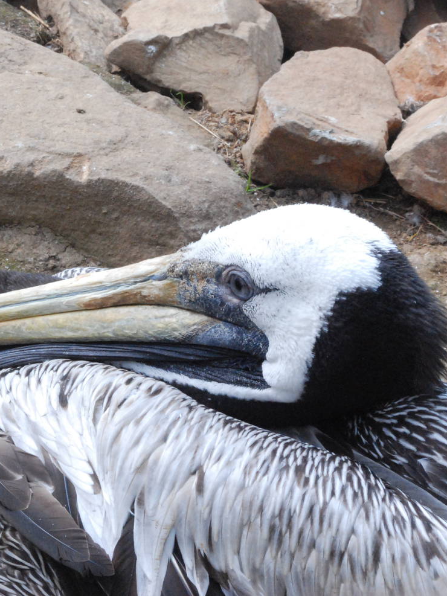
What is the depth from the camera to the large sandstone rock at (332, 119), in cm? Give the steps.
Opposite edges: (250, 126), (401, 125)
Physical span across the view ≈ 12.9 cm
Apparent span = √((401 − 250)² + (126 − 125)²) = 151 px
Focal length ≈ 3460 px
Depth = focal length × physical span ÷ apparent span = 3460 × 12.9 ÷ 151 = 295.6 cm
